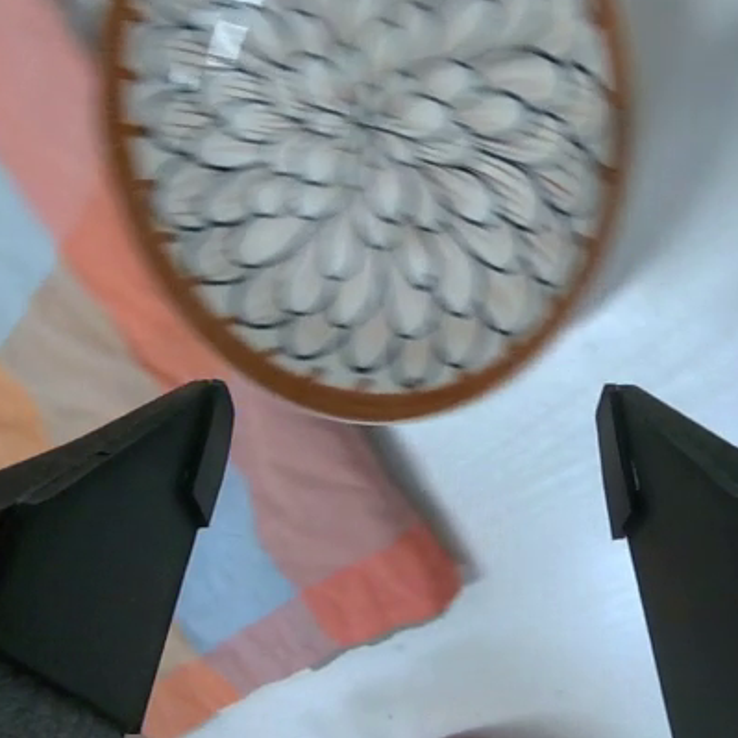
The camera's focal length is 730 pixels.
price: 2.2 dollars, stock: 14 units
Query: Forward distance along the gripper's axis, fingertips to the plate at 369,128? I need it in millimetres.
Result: about 142 mm
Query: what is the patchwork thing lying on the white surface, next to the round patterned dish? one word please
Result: cloth
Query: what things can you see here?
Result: there's a round patterned dish with a brown rim, a multicolored patchwork cloth, a white surface and two black gripper jaws.
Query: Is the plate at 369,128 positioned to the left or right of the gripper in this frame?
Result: left
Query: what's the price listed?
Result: the price is 2.2 dollars.
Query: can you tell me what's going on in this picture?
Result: a gripper's two dark jaws are open over a white surface, with a round brown-rimmed dish with a petal pattern and a colorful patchwork cloth in view.
